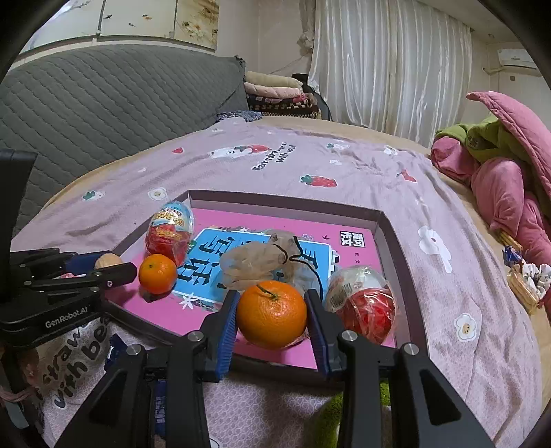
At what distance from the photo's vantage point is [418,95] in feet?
5.48

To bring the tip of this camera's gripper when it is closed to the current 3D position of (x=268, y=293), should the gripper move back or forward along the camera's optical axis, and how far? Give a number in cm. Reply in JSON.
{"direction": "back", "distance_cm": 2.8}

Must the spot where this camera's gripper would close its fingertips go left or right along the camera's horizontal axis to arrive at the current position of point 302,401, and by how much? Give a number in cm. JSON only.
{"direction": "right", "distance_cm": 1.8}

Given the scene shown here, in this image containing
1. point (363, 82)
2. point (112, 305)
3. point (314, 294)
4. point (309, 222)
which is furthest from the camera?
point (363, 82)

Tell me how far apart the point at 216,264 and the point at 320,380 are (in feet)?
0.50

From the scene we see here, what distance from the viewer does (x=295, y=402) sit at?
0.11 metres

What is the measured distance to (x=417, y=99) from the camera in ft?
5.59

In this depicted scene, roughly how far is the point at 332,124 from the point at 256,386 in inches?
59.20

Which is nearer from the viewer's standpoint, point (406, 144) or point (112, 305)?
point (112, 305)

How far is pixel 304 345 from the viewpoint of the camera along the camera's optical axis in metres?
0.14

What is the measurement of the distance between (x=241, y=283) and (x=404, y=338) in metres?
0.14

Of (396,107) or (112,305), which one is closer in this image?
(112,305)

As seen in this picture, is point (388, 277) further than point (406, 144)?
No

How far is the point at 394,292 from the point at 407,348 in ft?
0.44

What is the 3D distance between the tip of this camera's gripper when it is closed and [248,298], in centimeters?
3.2

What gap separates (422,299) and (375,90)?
2.74m

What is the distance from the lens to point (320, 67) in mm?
1851

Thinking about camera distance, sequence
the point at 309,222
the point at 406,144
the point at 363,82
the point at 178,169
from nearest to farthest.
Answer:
the point at 309,222 → the point at 178,169 → the point at 406,144 → the point at 363,82

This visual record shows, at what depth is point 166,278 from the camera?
17.2cm

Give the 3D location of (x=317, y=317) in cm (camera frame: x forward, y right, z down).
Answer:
(9.0, 2.0, 3.4)

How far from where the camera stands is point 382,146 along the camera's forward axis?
71.4 centimetres

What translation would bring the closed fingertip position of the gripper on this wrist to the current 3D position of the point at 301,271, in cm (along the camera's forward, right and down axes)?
(3.6, 2.1, -1.3)

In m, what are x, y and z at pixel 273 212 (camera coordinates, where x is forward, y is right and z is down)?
(0.301, 0.000, -0.041)

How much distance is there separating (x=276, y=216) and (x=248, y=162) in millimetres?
253

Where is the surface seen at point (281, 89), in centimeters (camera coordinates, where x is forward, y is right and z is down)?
(147.7, 7.1, -130.7)

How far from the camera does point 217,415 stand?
0.337 feet

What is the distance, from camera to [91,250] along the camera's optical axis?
0.24 meters
